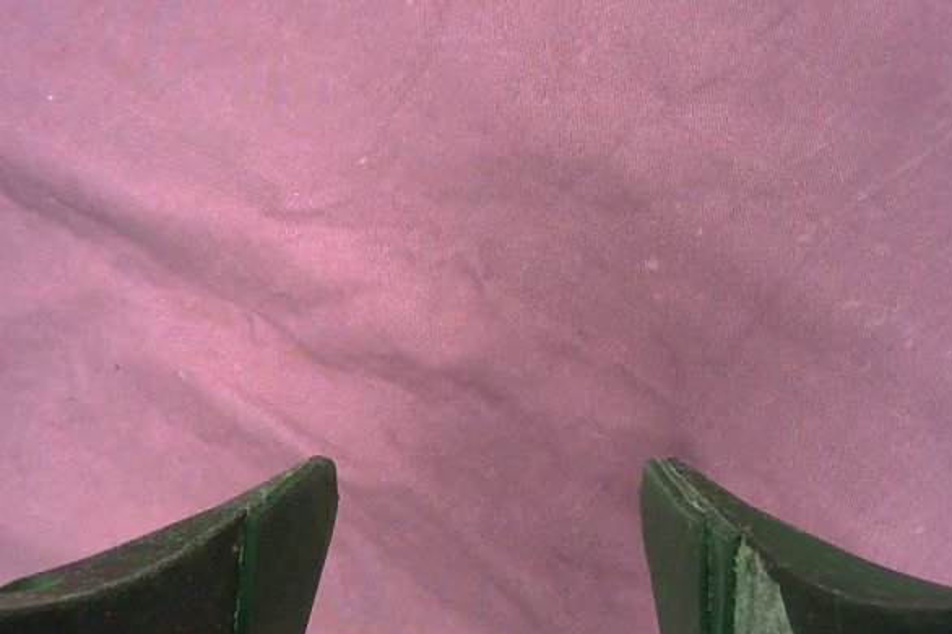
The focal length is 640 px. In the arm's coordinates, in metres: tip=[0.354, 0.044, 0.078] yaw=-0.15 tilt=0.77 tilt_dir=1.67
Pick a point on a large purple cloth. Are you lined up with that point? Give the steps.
Large purple cloth: pixel (496, 252)
Going straight down, the gripper lands at: (533, 423)
Error right in the image: about -0.012 m
Error up in the image: about 0.054 m
Image right, in the arm's axes = (cos(yaw), sin(yaw)) = (cos(-0.15), sin(-0.15)) = (0.989, -0.149)
Image up, in the arm's axes = (-sin(yaw), cos(yaw)) = (0.149, 0.989)
Move = error right * image right + error up * image up = -0.012 * (0.989, -0.149) + 0.054 * (0.149, 0.989) = (-0.004, 0.055) m
Goal = tip + move = (0.354, 0.044) + (-0.004, 0.055) = (0.350, 0.099) m
Distance to move = sqrt((-0.004)^2 + 0.055^2) = 0.055 m
Lined up (within 0.02 m)? 0.055 >= 0.02, so no
